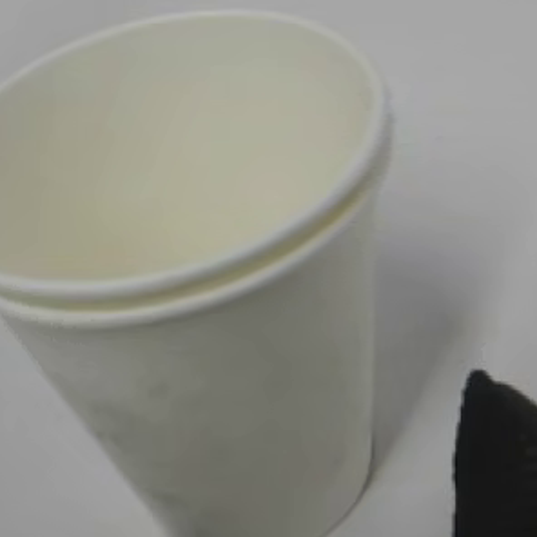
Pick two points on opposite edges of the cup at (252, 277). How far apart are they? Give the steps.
True span ≈ 9.1 cm
Opposite edges: (62, 50), (369, 417)
Span in the image = √((369 − 62)² + (417 − 50)²) = 478 px
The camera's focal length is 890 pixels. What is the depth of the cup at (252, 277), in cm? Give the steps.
Distance = focal length × true span / span in the image = 890 × 9.1 / 478 = 16.9 cm
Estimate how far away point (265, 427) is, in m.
0.144
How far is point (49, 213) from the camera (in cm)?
16.2
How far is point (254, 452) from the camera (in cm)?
14.9
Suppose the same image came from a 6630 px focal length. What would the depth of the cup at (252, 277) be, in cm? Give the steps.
Distance = focal length × true span / span in the image = 6630 × 9.1 / 478 = 126.2 cm
